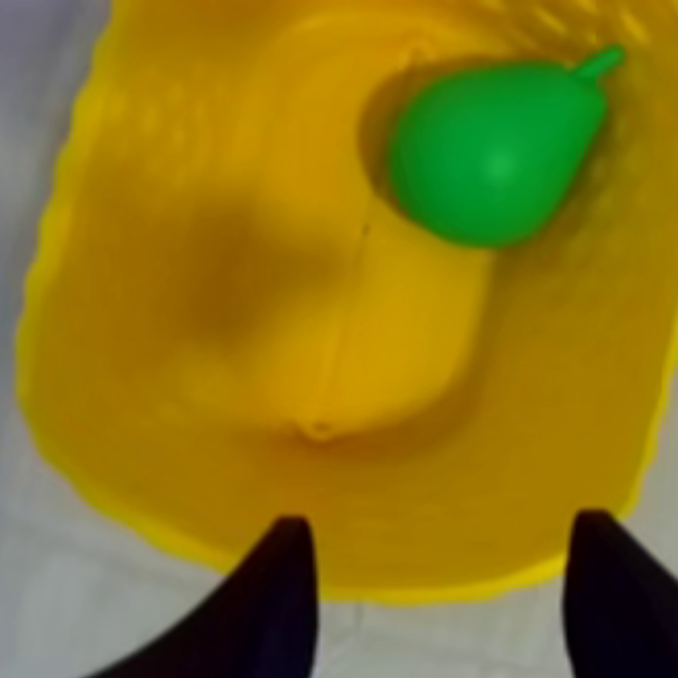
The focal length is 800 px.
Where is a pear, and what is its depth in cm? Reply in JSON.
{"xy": [496, 132], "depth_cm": 25.8}
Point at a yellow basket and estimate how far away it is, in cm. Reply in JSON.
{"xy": [442, 494], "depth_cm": 29.4}
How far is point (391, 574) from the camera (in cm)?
23.0
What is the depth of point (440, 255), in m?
0.321
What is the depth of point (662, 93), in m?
0.247
